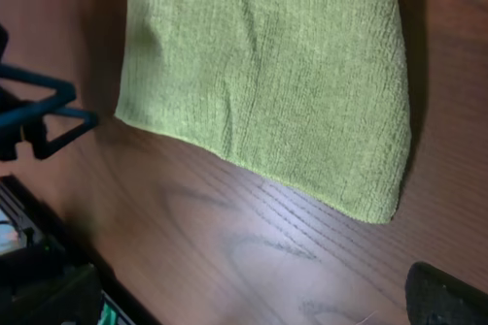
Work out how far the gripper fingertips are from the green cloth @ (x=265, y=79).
about 19.2cm
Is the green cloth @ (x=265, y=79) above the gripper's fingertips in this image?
yes
